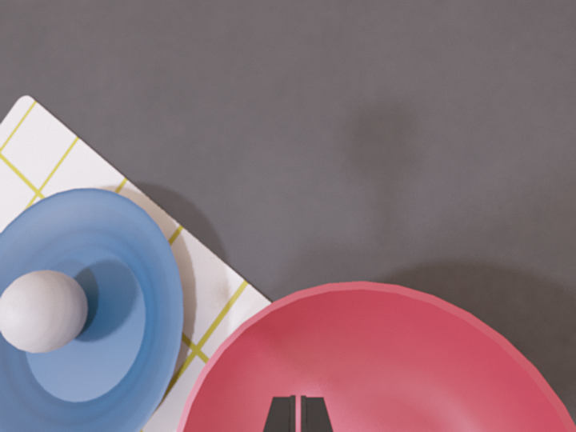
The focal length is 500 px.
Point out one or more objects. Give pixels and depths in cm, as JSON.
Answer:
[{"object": "ball", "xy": [42, 311], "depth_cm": 24.4}, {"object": "plate", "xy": [115, 326], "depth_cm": 27.1}]

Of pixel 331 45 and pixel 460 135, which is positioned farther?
pixel 331 45

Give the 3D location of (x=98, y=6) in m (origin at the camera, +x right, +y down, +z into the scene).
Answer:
(-0.131, -0.145, 0.343)

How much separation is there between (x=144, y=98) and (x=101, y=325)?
5.44 inches

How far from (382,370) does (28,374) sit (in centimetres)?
20.1

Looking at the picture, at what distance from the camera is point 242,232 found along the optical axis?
0.265 meters

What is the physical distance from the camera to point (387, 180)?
0.244 meters

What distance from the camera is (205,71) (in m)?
0.298

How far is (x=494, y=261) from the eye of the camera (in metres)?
0.219

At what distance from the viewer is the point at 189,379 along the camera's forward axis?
25.4 cm

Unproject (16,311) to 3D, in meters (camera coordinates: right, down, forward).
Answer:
(-0.132, 0.047, 0.243)

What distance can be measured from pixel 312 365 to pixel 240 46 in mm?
185

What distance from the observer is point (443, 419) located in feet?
0.677

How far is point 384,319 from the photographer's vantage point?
0.676 ft

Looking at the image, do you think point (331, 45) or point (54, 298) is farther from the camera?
point (331, 45)

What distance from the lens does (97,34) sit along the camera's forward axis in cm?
33.7

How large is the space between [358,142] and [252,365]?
0.397 feet
